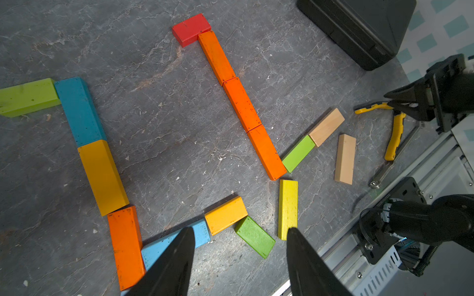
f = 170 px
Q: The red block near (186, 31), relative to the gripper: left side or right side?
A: left
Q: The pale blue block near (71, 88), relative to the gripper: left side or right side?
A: left
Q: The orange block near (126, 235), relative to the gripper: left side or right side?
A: left
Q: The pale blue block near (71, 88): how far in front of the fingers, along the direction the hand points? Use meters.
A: 0.169 m
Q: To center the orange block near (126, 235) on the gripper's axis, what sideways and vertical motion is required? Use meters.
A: left by 0.145 m, then down by 0.107 m
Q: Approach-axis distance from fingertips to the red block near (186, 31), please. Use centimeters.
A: 26.7 cm
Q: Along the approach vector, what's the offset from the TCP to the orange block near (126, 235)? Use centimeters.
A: 7.7 cm
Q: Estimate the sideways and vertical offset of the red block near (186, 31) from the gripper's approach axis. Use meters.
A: left by 0.088 m, then up by 0.120 m
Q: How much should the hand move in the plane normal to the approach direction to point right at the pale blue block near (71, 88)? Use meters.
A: left by 0.226 m, then up by 0.049 m
